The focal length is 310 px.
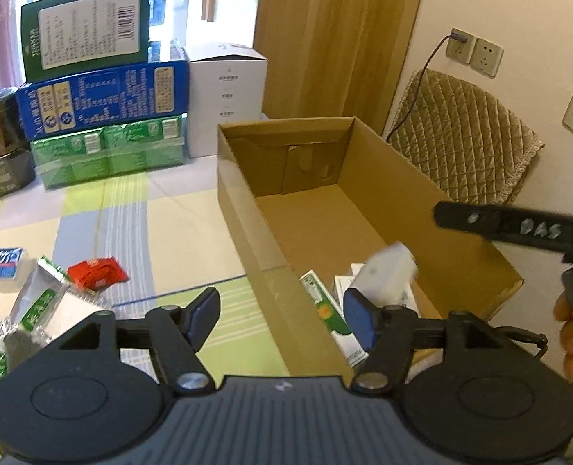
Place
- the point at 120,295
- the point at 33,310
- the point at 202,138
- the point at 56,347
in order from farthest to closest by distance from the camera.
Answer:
the point at 202,138 → the point at 120,295 → the point at 33,310 → the point at 56,347

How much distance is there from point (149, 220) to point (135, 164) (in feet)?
0.398

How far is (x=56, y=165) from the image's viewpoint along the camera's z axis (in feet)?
1.226

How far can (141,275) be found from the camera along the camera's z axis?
1.085 feet

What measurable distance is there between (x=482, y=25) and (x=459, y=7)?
90 millimetres

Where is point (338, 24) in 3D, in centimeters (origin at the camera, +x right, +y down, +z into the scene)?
(13.0, -50.7, 61.5)

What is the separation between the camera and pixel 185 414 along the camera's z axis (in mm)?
50

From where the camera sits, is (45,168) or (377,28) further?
(377,28)

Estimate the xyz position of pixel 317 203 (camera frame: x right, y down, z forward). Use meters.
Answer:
(0.047, -0.045, 0.470)

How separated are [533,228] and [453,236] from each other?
198mm

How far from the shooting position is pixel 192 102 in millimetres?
439

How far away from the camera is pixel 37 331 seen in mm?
208

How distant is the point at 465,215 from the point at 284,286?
0.139 meters

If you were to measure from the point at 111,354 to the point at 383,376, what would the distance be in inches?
2.69

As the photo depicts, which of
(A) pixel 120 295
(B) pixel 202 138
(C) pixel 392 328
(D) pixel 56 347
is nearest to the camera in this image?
(D) pixel 56 347

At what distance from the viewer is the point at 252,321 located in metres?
0.316

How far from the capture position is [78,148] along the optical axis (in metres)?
0.378

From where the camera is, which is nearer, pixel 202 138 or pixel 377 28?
pixel 202 138

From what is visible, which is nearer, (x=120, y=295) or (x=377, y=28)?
(x=120, y=295)

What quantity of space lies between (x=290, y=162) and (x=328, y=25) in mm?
442

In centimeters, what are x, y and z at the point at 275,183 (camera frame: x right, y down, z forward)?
(-1.6, -7.3, 45.2)

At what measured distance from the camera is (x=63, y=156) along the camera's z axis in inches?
14.64

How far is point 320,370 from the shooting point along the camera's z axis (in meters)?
0.199
